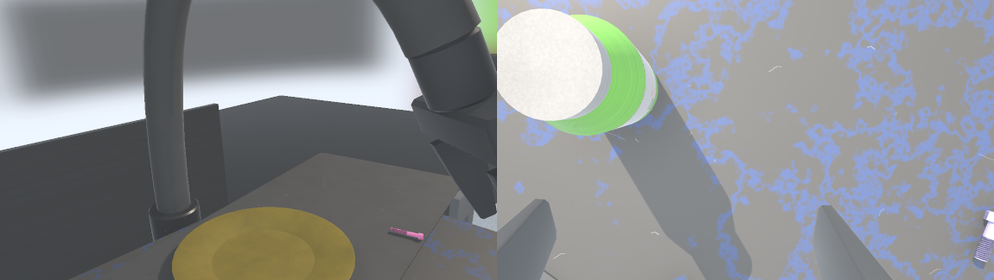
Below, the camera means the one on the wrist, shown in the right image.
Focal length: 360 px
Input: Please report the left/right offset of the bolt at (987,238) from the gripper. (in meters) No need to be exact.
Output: Right by 0.19 meters.
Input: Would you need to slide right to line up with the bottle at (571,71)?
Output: No.
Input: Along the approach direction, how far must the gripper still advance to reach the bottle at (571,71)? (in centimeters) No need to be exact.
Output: About 1 centimeter.
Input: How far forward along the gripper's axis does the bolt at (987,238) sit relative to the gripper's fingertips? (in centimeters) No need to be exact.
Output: About 9 centimeters.
